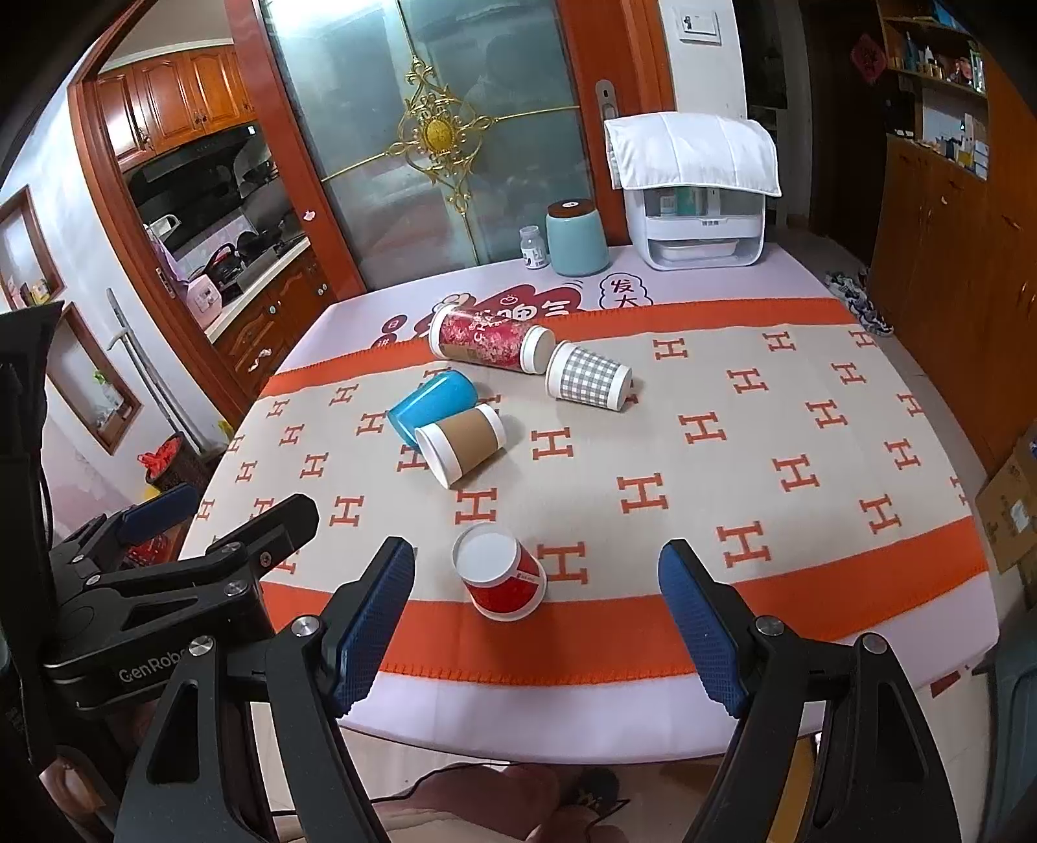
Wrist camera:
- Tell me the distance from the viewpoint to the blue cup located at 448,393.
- 0.463m
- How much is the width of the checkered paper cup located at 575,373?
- 0.059m
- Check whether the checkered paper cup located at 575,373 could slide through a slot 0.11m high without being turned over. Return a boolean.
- true
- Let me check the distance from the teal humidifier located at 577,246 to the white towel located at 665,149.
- 0.243m
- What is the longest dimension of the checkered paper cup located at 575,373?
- 0.095m
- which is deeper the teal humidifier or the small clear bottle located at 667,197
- the teal humidifier
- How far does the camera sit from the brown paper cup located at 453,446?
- 0.397m
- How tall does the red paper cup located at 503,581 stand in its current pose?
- 0.075m
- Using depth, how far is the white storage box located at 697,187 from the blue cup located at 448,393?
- 0.553m
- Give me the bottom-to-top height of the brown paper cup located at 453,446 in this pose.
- 0.071m
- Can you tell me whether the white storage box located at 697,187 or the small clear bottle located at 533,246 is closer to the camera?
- the white storage box
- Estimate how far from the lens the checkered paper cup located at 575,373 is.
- 0.434m
